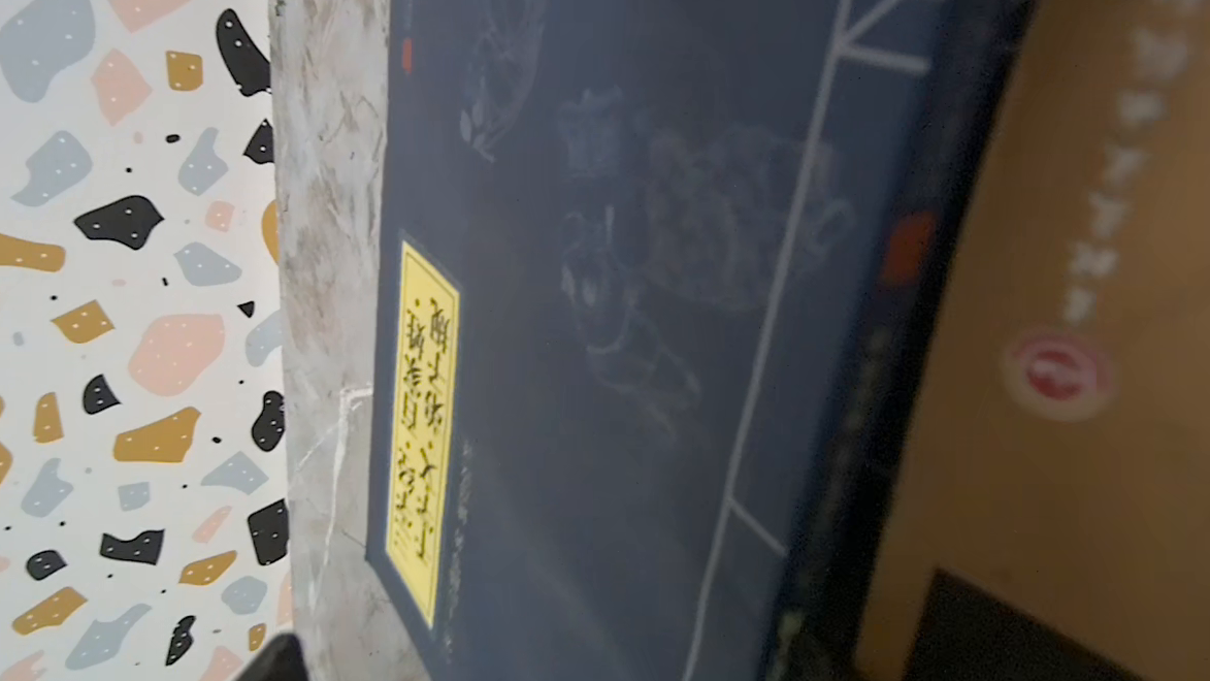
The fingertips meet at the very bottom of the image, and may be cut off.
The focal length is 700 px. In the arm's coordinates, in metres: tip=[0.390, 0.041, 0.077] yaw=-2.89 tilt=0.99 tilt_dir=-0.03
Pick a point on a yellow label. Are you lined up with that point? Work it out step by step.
Yellow label: at (421, 427)
Spot straight below the gripper: (645, 619)
Offset right in the picture ≈ -0.079 m
Offset up in the picture ≈ 0.000 m
Picture right, in the arm's axes = (cos(yaw), sin(yaw)) = (cos(-2.89), sin(-2.89)) = (-0.969, -0.249)
Picture up, in the arm's axes = (-sin(yaw), cos(yaw)) = (0.249, -0.969)
Move = offset right × picture right + offset up × picture up = -0.079 × (-0.969, -0.249) + 0.000 × (0.249, -0.969) = (0.077, 0.020) m
New position = tip + move = (0.390, 0.041) + (0.077, 0.020) = (0.467, 0.061) m
Distance to move = √(0.077² + 0.020²) = 0.080 m
Lined up (within 0.02 m)? 0.080 ≥ 0.02, so no
